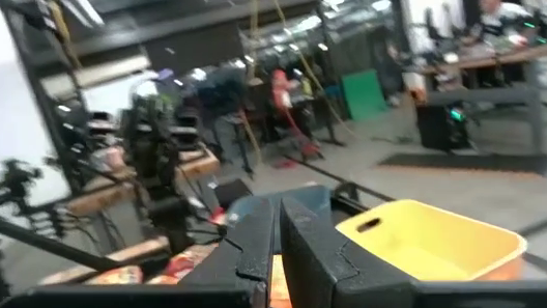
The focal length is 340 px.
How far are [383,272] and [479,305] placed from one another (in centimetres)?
2.8

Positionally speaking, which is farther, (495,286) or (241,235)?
(241,235)

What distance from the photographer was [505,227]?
5.646ft

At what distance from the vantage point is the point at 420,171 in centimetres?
247.5

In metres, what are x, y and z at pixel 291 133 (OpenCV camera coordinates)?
(0.185, -0.221, 3.629)

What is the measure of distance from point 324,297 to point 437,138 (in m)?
3.13

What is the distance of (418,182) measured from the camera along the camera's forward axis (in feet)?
7.68

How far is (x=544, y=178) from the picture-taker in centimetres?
203.7

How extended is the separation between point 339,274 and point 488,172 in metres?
2.57

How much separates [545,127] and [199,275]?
329.5cm

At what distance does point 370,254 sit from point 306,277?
0.049 feet

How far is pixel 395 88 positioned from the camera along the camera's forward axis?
4.15 m

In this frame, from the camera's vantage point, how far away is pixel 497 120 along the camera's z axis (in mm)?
2954

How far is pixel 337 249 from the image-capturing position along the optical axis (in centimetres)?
7.2

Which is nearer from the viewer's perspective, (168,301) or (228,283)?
(168,301)

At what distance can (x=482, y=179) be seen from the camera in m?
2.18

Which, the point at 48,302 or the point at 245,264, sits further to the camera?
the point at 245,264

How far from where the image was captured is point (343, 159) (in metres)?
3.03

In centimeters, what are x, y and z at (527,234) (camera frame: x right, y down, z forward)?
(117.8, 37.6, 164.1)

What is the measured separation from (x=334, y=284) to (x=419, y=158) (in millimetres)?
2841

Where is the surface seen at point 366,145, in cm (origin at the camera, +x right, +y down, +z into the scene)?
(85.1, -7.7, 320.3)
